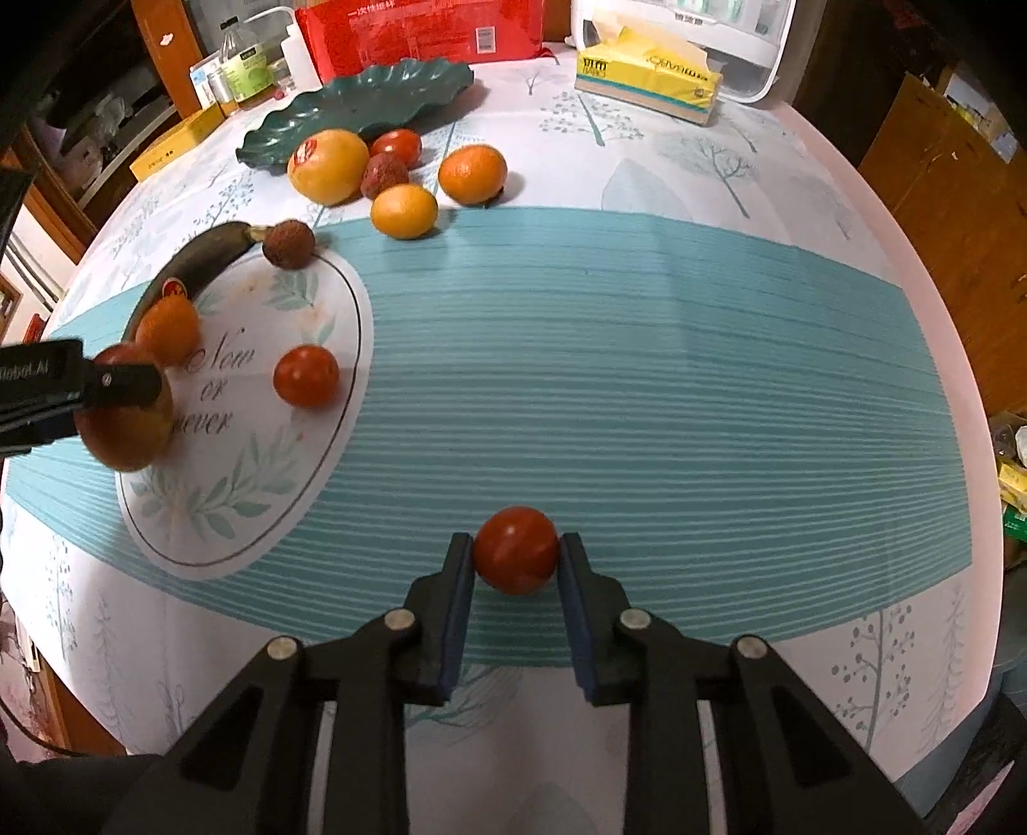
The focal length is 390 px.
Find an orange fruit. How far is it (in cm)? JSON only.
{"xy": [472, 175], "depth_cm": 17.6}
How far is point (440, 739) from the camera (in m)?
0.116
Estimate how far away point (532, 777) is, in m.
0.110
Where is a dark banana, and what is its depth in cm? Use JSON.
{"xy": [212, 250], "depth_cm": 18.2}
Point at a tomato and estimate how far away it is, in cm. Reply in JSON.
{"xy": [518, 543], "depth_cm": 10.7}
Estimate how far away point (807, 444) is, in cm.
15.0
